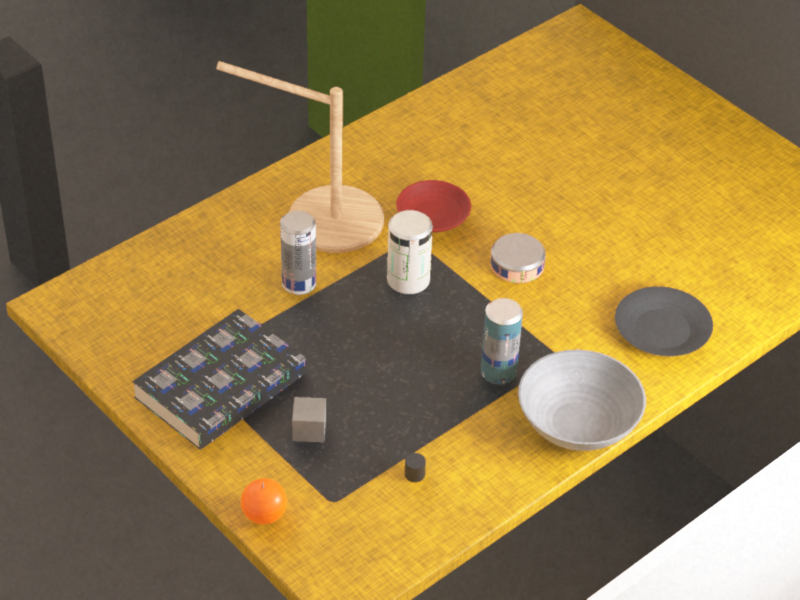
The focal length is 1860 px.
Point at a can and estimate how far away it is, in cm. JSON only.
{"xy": [501, 341], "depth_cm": 266.6}
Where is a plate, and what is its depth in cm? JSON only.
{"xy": [664, 321], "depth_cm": 283.2}
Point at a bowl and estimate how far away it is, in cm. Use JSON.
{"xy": [436, 203], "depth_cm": 301.0}
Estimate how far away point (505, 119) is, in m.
3.17
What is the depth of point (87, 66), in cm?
466.1
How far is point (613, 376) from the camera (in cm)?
270.2
